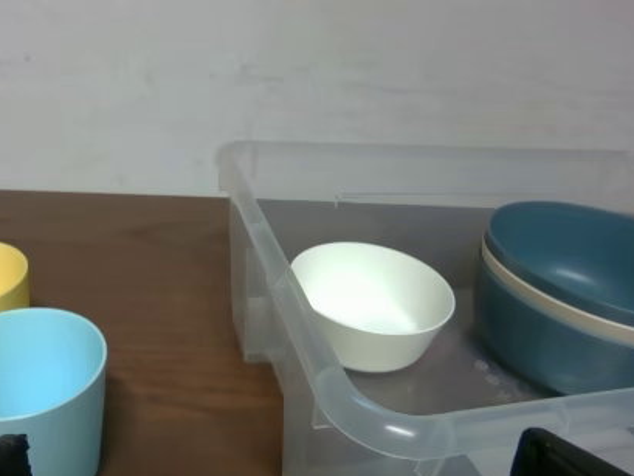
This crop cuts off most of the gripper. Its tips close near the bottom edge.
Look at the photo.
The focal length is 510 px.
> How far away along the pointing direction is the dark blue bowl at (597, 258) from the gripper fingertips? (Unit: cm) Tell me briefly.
Something like 31.5 cm.
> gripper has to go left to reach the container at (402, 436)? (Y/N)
N
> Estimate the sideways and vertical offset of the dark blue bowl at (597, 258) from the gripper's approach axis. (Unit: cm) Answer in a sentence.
It's 28.2 cm right and 9.6 cm down in the gripper's frame.
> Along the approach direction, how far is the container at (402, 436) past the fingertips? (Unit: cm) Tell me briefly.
4.4 cm from the fingertips.
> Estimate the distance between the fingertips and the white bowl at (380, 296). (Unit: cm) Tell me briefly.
33.1 cm from the fingertips.
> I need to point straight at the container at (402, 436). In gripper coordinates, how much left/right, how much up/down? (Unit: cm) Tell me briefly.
It's 4.3 cm right and 3.6 cm down.
